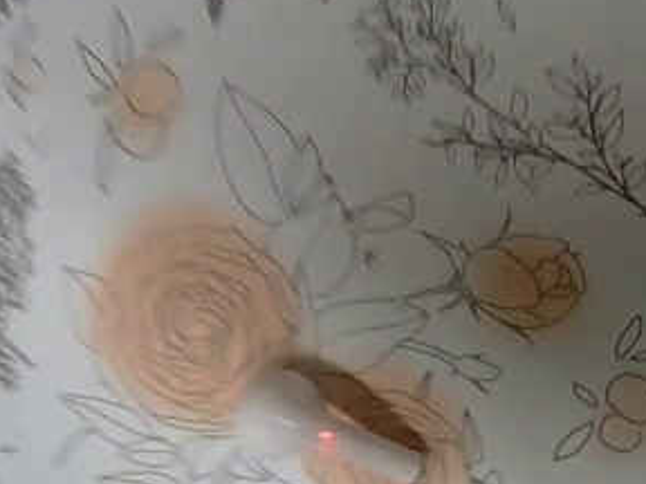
The spot at pixel (200, 252) is how far from the camera, in centimeters? 15.8 cm
How far does the spot at pixel (3, 265) lie from the point of view of this shot, in centimeters? 16.5 cm
Depth to the spot at pixel (557, 384), please. Give it in centimeters. 15.1 cm
Please determine how far apart the spot at pixel (579, 68) and the spot at pixel (348, 296) are. Give it in centimeters. 5.3 cm
Tell me the distance from the viewpoint to the spot at pixel (496, 187). Give it in centimeters. 14.9 cm
From the viewpoint of this shot, is the spot at pixel (579, 68) under 30 cm away? yes
So how far is the spot at pixel (474, 442) from the spot at pixel (200, 252), in centimeters? 5.8 cm
In the actual world, the spot at pixel (496, 187) is how far from the spot at pixel (3, 265), in centimeters? 9.3 cm
